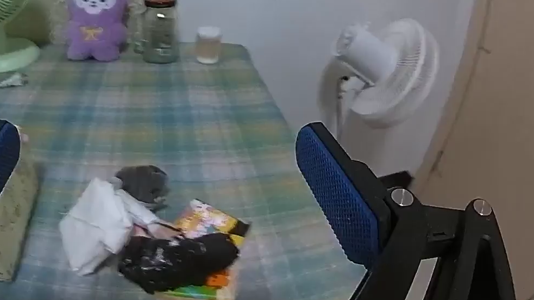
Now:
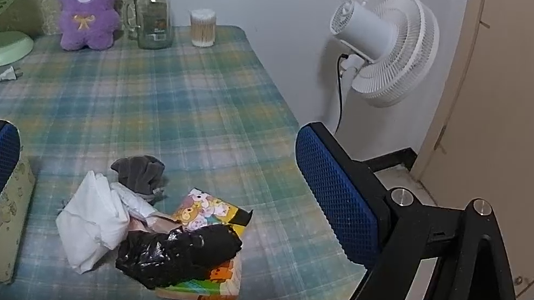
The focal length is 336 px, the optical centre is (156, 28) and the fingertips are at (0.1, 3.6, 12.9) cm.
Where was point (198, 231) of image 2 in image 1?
[198, 239]
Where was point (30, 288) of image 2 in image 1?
[31, 288]
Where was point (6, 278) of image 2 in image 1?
[8, 277]
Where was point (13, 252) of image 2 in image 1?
[16, 252]
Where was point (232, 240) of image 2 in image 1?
[230, 248]
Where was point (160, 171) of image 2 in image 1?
[163, 181]
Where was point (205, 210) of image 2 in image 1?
[205, 220]
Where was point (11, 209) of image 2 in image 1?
[16, 211]
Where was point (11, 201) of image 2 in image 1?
[16, 203]
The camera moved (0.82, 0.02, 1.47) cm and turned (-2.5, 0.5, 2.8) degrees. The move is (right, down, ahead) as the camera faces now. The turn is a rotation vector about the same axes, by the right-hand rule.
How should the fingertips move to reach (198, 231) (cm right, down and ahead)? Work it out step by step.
In image 1: (198, 239)
Lens distortion: too large to triangulate
Depth by eye ≈ 24.0 cm
Right of the camera ≈ 3.4 cm
Down from the camera ≈ 16.8 cm
From the fingertips = (right, down, depth) - fingertips = (3.4, 16.8, 24.0) - (0.1, 3.6, 12.9) = (3.3, 13.2, 11.1) cm
Would closing now pinch that exact spot? no
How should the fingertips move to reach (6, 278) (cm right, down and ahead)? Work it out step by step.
In image 1: (8, 277)
Lens distortion: too large to triangulate
Depth by eye ≈ 22.7 cm
Right of the camera ≈ -14.2 cm
Down from the camera ≈ 23.6 cm
From the fingertips = (right, down, depth) - fingertips = (-14.2, 23.6, 22.7) - (0.1, 3.6, 12.9) = (-14.3, 20.0, 9.8) cm
Would closing now pinch that exact spot? no
